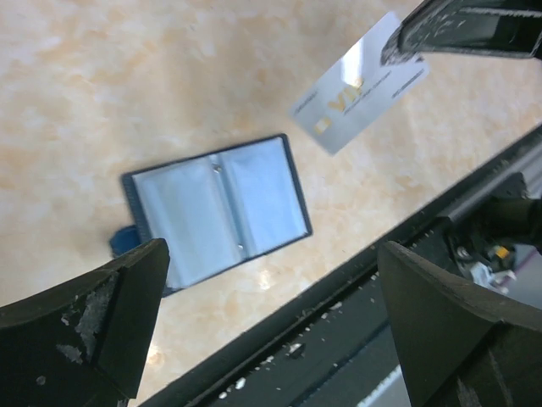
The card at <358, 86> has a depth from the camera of 237mm.
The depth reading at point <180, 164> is 302mm.
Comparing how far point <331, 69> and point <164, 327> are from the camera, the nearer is point <331, 69>.
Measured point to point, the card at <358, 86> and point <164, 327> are 239mm apart.
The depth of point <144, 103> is 292mm.
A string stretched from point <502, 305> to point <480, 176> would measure 506mm.
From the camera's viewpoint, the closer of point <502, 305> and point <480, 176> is point <502, 305>.
